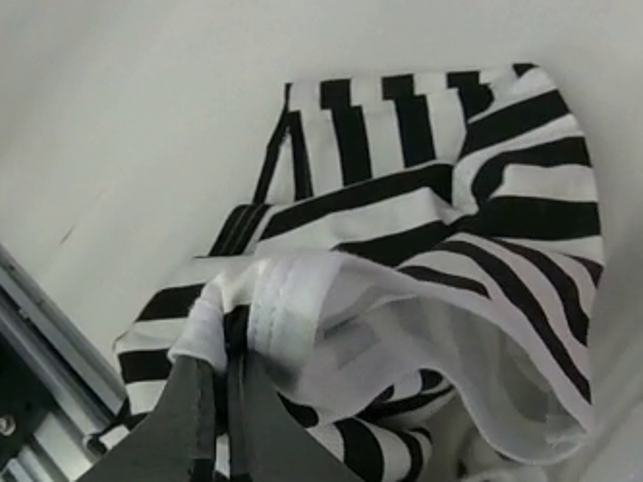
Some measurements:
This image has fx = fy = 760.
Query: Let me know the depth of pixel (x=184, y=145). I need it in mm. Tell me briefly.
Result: Along the camera's viewing axis, pixel (x=184, y=145) is 518 millimeters out.
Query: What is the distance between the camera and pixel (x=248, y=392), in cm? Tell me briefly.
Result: Pixel (x=248, y=392) is at a depth of 11.6 centimeters.
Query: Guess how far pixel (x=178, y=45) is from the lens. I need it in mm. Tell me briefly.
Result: Pixel (x=178, y=45) sits 541 millimeters from the camera.
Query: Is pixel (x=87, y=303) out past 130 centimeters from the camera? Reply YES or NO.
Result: NO
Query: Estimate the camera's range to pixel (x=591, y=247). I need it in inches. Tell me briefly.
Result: The range from the camera to pixel (x=591, y=247) is 15.1 inches.
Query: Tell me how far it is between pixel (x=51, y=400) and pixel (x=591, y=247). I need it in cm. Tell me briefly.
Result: distance from pixel (x=51, y=400) to pixel (x=591, y=247) is roughly 35.2 centimeters
